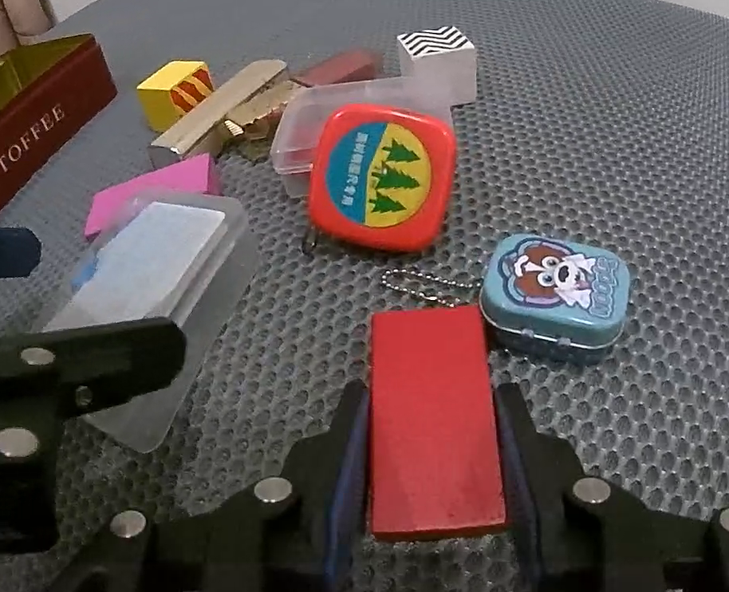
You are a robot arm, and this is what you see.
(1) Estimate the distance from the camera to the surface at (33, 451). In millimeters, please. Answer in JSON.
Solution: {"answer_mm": 60}
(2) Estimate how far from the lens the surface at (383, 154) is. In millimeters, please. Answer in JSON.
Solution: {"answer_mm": 141}
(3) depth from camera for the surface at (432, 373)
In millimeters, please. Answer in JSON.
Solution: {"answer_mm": 118}
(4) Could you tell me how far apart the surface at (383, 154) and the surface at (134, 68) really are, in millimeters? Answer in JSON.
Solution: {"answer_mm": 315}
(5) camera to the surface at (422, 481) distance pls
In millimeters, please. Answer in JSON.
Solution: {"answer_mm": 101}
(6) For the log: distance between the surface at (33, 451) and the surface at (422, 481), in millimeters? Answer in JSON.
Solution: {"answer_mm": 77}
